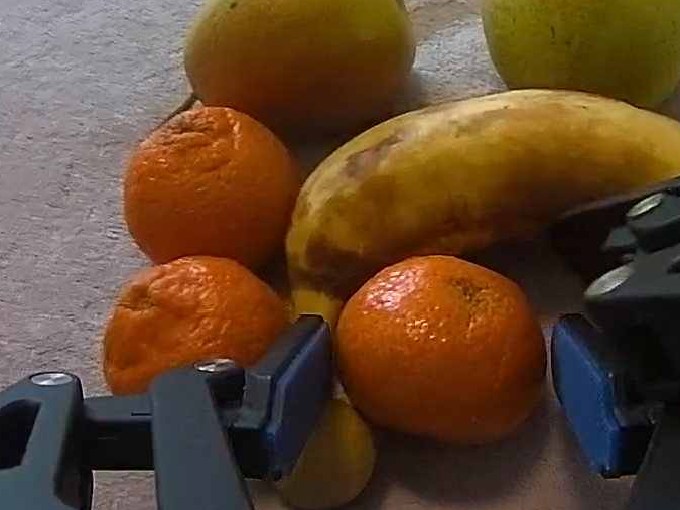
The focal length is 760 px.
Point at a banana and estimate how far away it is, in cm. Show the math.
Position in the image: (466, 174)
Edge pixels: (286, 248), (653, 112)
Apparent size = √((653 − 286)² + (248 − 112)²) = 391 px
True size ≈ 9.5 cm
Depth = focal length × true size / apparent size = 760 × 9.5 / 391 = 18.5 cm
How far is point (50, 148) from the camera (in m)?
0.233
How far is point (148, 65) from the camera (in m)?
0.256
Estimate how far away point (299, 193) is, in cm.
19.1
